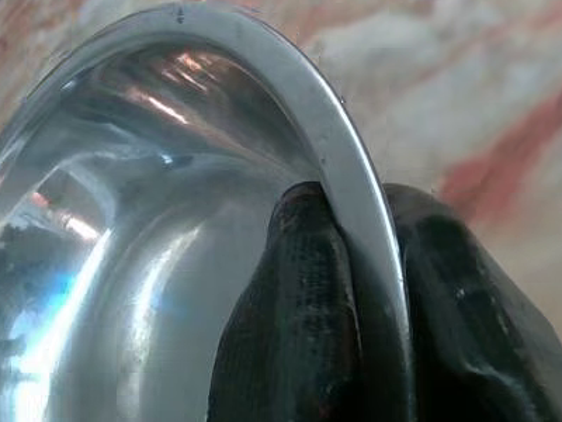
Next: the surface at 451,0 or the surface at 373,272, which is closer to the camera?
Pretty sure it's the surface at 373,272.
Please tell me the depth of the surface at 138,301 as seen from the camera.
I'd estimate 6.5 inches.
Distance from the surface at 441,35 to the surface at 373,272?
Somewhere around 5.7 inches.
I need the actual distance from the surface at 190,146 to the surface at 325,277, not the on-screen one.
Estimated: 3.7 inches.
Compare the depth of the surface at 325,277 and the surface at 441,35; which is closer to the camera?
Looks like the surface at 325,277.
